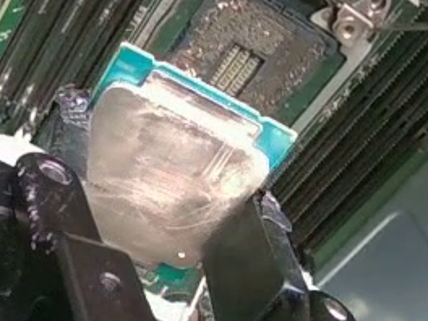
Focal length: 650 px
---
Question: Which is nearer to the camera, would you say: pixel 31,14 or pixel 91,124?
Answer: pixel 91,124

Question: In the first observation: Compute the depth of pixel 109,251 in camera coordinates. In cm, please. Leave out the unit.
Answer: 9.2

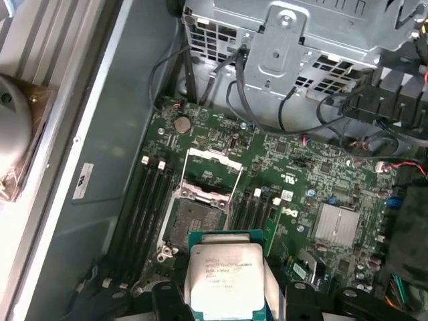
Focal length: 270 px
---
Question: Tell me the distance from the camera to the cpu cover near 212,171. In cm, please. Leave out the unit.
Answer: 32.2

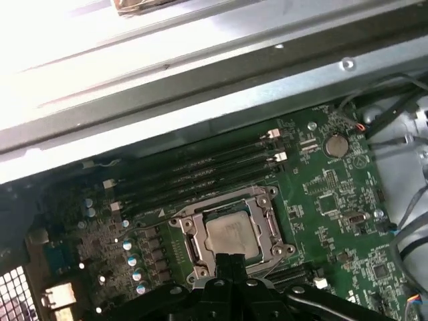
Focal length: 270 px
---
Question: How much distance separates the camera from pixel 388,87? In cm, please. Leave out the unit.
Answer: 25.3

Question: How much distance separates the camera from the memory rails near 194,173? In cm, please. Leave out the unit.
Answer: 24.0

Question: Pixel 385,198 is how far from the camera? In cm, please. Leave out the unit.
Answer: 25.5

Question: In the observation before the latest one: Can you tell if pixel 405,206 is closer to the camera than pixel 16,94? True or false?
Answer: True.

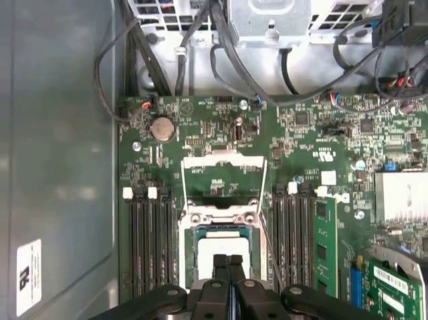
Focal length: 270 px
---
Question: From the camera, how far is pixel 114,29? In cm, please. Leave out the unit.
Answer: 23.0

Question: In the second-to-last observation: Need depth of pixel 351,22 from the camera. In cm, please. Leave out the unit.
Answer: 9.2

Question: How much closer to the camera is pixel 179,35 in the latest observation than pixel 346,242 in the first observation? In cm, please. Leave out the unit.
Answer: 4.6

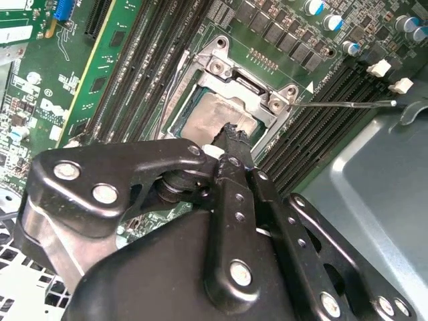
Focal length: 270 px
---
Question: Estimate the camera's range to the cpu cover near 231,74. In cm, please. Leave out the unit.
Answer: 17.0

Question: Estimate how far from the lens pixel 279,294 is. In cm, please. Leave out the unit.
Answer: 7.0

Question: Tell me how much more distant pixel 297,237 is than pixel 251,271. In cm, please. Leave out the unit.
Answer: 2.1

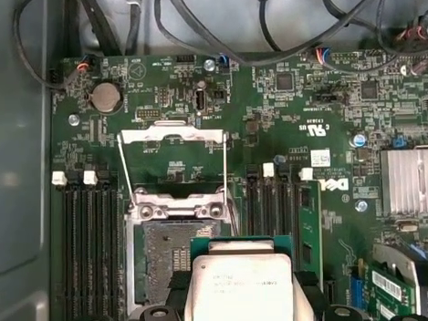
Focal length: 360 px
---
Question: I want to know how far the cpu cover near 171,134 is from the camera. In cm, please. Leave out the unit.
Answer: 24.7

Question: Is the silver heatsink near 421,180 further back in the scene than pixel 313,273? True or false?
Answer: True.

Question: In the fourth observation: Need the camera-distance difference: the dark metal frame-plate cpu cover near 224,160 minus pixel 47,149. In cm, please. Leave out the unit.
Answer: 9.6

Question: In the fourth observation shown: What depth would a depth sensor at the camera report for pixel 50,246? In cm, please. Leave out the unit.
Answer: 13.8

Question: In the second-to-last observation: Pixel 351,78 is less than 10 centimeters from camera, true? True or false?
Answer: False.

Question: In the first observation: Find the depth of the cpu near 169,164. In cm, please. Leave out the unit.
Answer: 14.4

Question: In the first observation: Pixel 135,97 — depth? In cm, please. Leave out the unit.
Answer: 13.6

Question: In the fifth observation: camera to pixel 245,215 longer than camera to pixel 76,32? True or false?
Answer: False.

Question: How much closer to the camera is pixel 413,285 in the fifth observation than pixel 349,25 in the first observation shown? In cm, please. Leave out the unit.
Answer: 11.8

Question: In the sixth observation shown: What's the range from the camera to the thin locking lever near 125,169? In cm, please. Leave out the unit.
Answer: 24.0

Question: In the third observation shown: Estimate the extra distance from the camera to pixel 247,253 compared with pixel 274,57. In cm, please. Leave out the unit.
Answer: 14.2

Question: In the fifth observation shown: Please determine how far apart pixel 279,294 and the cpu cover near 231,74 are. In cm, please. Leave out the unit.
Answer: 13.5

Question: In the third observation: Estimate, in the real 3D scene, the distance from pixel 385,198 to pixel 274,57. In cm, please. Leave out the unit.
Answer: 23.0

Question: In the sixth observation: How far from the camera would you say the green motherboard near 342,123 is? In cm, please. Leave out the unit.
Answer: 24.5

